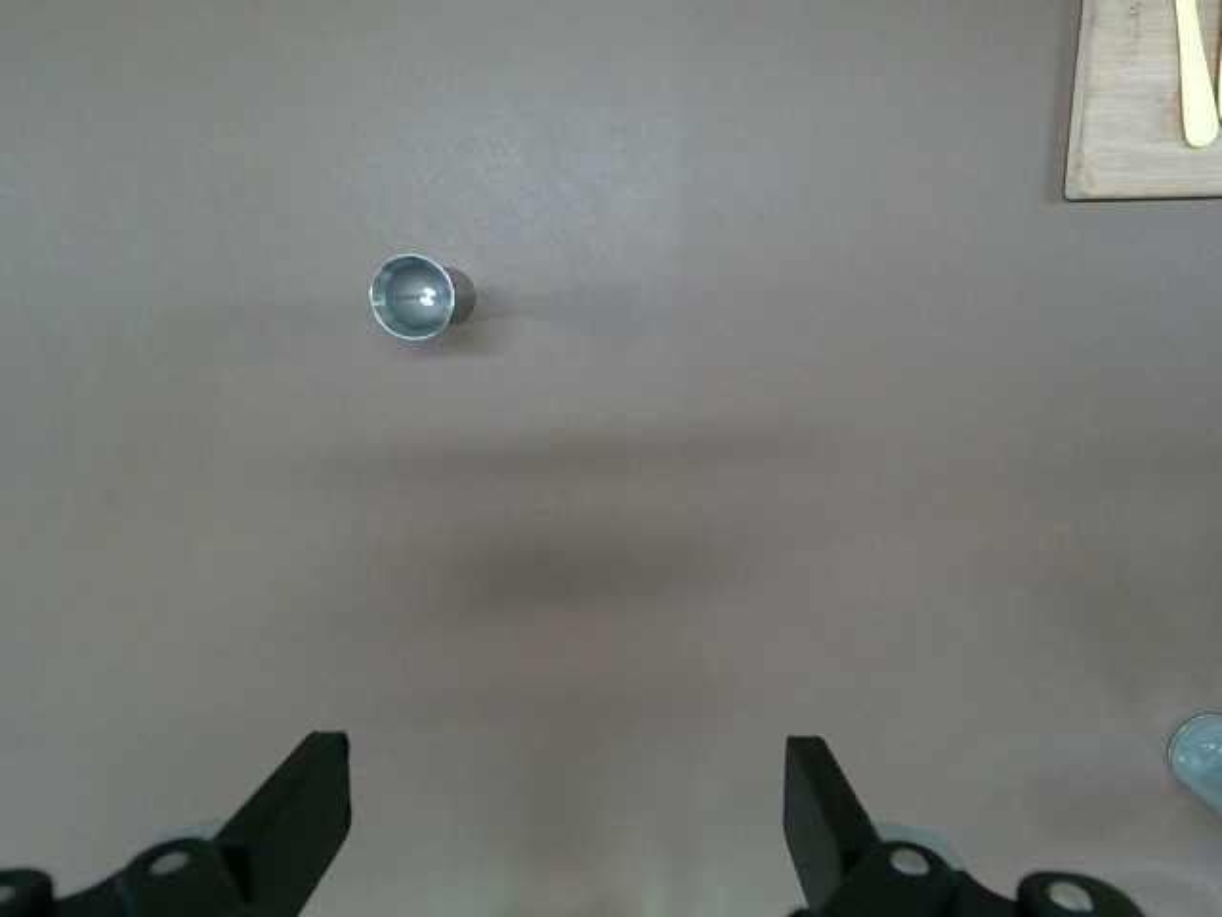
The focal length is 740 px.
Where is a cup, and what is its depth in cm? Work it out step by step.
Position in the image: (422, 297)
Edges: (373, 280), (465, 318)
Apparent size = √((465 - 373)² + (318 - 280)²) = 100 px
True size ≈ 5.5 cm
Depth = focal length · true size / apparent size = 740 · 5.5 / 100 = 40.7 cm
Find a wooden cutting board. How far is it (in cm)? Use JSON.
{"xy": [1131, 151], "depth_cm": 50.8}
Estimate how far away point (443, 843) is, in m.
0.64
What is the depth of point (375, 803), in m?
0.62
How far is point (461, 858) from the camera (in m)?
0.64
